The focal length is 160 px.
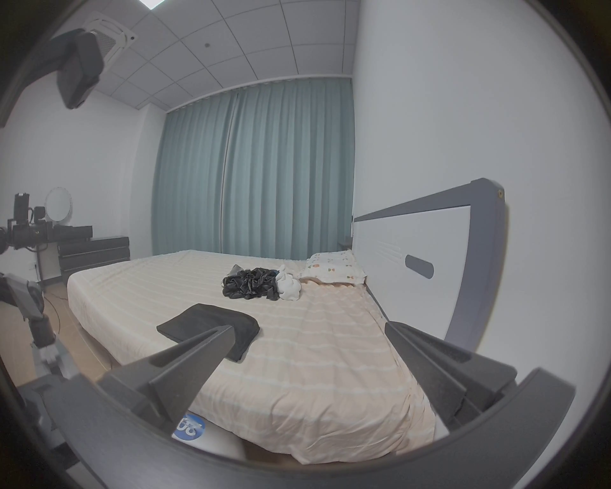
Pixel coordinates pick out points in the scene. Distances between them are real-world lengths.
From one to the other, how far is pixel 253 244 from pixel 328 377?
190.3 centimetres

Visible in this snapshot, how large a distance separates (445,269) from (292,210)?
70.86 inches

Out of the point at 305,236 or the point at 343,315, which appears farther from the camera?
the point at 305,236

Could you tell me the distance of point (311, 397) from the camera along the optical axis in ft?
0.92

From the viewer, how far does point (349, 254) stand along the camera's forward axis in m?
1.44

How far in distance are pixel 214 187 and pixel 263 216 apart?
2.781 ft

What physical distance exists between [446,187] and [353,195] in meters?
1.60

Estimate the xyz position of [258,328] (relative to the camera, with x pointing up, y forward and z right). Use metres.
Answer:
(-0.273, 0.497, -0.155)

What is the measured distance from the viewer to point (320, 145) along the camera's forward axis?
183.3 cm

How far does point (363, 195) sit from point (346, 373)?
1222 millimetres

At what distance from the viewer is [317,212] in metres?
1.95

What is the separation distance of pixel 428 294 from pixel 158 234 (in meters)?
3.41

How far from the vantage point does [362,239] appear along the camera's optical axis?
1.16 m

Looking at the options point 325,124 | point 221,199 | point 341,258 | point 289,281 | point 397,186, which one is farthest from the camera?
point 221,199

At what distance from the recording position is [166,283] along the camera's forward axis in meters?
0.79

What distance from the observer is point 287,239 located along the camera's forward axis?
200.2 cm

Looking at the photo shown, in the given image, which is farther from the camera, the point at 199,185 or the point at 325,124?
the point at 199,185

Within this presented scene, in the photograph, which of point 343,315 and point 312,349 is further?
point 343,315

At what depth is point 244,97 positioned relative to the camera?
1.85m

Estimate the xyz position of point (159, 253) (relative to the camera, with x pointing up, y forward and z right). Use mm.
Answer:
(-154, 2272, -2529)

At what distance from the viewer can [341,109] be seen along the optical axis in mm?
1730

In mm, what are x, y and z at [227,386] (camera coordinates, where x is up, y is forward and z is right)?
(-332, 290, -182)

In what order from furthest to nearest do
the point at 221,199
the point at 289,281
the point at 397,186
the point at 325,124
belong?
1. the point at 221,199
2. the point at 325,124
3. the point at 289,281
4. the point at 397,186
